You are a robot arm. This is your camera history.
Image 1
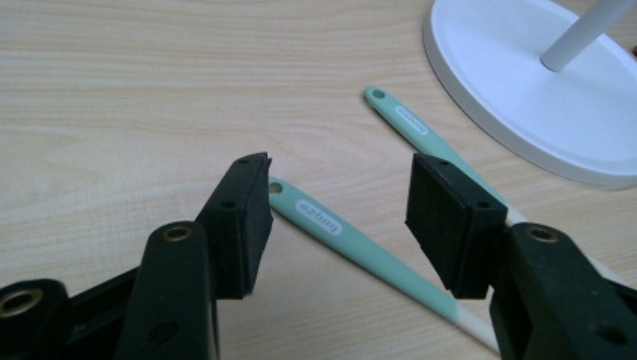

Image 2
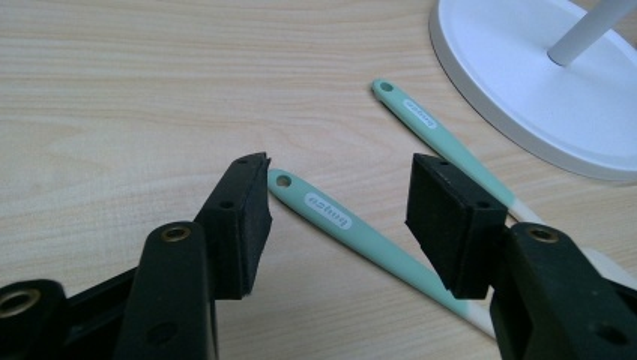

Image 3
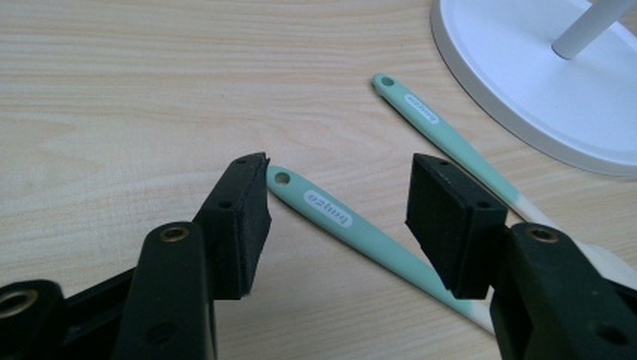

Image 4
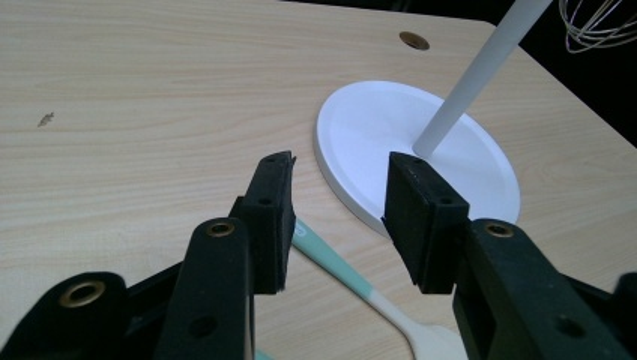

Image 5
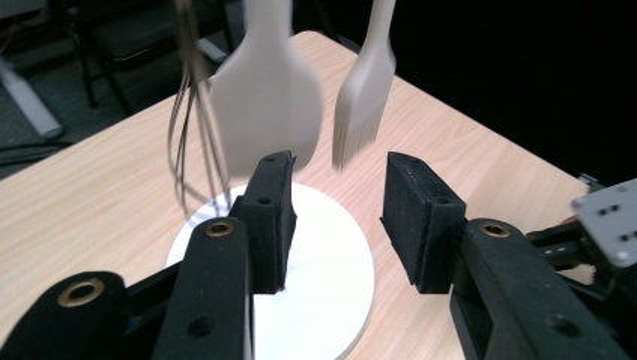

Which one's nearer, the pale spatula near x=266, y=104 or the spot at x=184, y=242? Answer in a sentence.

In the comparison between the pale spatula near x=266, y=104 and the spot at x=184, y=242, the closer to the camera is the pale spatula near x=266, y=104.

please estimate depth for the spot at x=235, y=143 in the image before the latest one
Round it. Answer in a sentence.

The depth of the spot at x=235, y=143 in the image before the latest one is 27 centimeters.

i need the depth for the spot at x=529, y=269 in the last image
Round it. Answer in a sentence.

The distance from the camera to the spot at x=529, y=269 in the last image is 6 centimeters.

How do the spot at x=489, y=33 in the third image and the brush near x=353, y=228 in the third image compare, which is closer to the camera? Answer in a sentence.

Between the brush near x=353, y=228 in the third image and the spot at x=489, y=33 in the third image, the nearer to the camera turns out to be the brush near x=353, y=228 in the third image.

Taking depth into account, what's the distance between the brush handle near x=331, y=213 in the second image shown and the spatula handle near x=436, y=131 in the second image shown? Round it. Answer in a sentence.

In the real scene, the brush handle near x=331, y=213 in the second image shown and the spatula handle near x=436, y=131 in the second image shown are separated by 9 centimeters, point to point.

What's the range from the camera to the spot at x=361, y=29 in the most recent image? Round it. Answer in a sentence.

The depth at the spot at x=361, y=29 in the most recent image is 150 centimeters.

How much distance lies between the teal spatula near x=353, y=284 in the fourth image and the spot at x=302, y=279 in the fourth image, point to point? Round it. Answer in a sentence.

The teal spatula near x=353, y=284 in the fourth image and the spot at x=302, y=279 in the fourth image sit about 3 centimeters from each other.

